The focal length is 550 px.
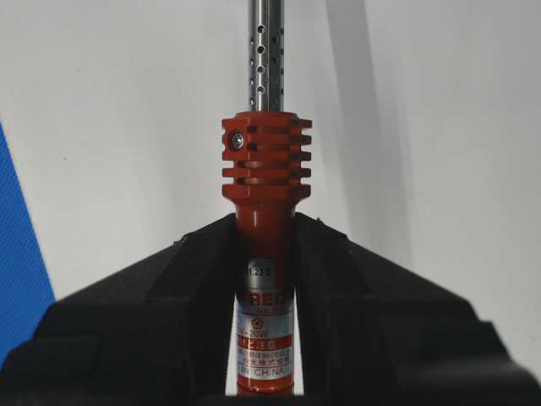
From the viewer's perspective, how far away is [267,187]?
0.141 meters

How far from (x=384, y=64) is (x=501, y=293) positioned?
10.5 cm

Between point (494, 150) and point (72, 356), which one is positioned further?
point (494, 150)

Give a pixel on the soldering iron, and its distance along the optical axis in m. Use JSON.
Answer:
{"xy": [266, 161], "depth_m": 0.142}

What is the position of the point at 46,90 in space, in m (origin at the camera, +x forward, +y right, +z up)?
(0.191, -0.077, 0.042)

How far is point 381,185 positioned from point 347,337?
0.137m

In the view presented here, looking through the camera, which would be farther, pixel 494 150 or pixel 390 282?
pixel 494 150

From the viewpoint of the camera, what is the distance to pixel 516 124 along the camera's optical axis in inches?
7.85

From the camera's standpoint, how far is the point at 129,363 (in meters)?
0.070

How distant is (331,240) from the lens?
0.119 m

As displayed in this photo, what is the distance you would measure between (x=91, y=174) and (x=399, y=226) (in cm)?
11.7

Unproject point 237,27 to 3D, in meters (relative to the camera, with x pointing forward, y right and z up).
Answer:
(0.186, -0.010, 0.062)

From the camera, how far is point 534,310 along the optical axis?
8.89 inches

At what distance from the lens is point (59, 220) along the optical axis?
0.683ft

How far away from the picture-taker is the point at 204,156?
20.0 cm

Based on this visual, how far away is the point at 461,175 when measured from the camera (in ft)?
0.673

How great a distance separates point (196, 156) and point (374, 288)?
123mm

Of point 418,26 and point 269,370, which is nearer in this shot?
point 269,370
